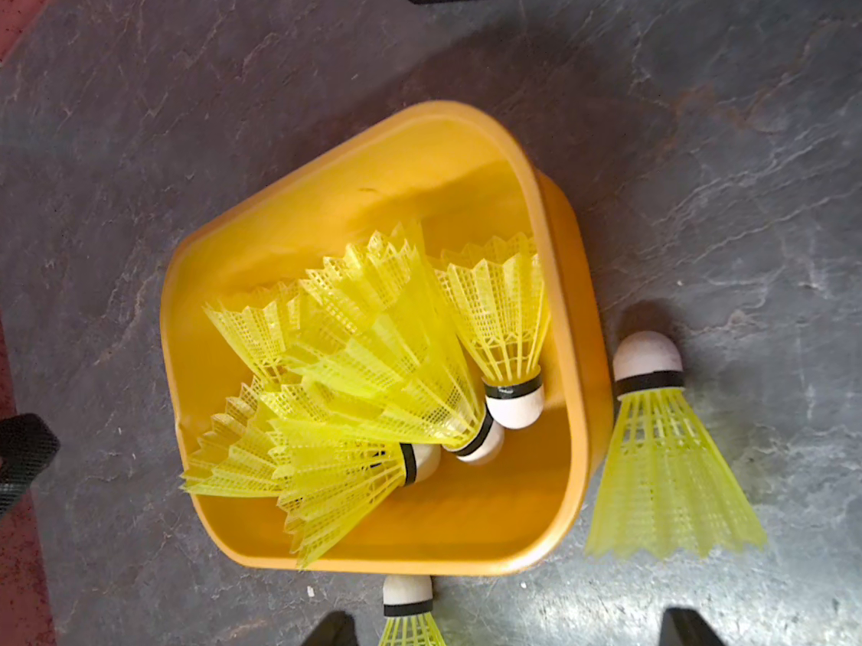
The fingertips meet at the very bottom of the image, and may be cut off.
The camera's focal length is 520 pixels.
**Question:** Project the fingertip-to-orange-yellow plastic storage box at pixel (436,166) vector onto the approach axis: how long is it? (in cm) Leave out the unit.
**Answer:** 18

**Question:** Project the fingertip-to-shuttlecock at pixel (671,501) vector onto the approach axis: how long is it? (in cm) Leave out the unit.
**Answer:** 7

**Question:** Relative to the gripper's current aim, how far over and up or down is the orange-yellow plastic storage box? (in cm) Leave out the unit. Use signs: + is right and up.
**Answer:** [-3, 5]

